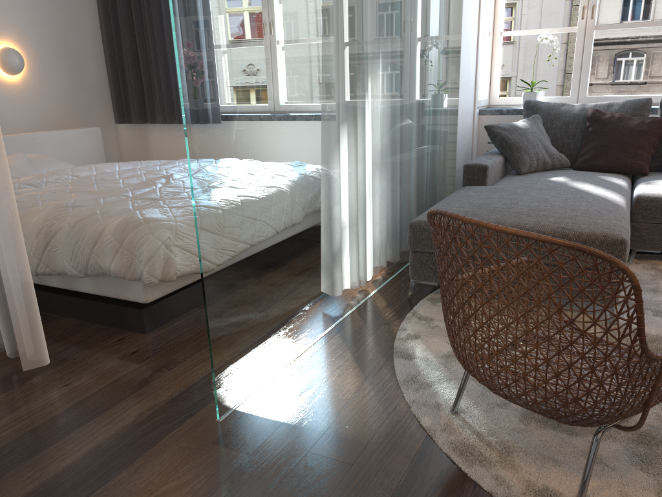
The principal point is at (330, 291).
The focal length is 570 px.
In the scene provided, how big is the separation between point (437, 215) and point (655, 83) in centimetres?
5908

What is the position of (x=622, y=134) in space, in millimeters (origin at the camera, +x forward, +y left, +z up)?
(3715, -1893, 1021)

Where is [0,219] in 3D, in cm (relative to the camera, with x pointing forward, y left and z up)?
(200, 116, 25)

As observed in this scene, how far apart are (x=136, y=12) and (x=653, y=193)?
4156 millimetres

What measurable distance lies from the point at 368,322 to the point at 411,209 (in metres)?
1.01

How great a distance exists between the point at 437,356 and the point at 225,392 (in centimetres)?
86

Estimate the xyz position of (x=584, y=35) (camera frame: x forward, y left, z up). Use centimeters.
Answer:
(433, -192, 193)

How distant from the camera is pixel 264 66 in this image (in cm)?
187

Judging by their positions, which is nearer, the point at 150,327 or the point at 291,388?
the point at 291,388

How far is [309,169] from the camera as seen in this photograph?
223 centimetres

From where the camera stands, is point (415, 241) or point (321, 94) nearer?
point (321, 94)

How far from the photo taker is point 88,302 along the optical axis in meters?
2.71

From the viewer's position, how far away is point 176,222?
2529mm

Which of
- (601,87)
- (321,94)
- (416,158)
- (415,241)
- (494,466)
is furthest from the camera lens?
(601,87)

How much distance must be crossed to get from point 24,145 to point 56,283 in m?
2.01

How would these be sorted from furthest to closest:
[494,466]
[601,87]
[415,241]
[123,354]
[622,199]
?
[601,87] > [622,199] > [415,241] > [123,354] > [494,466]

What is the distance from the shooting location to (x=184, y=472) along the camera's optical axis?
5.43ft

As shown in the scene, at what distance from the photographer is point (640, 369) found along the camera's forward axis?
4.25 feet

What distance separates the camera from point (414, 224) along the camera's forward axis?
109 inches

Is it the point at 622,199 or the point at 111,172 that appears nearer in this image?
the point at 622,199

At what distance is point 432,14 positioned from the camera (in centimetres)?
327

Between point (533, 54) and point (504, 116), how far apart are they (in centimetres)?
5818

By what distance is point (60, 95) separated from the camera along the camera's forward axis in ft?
16.0
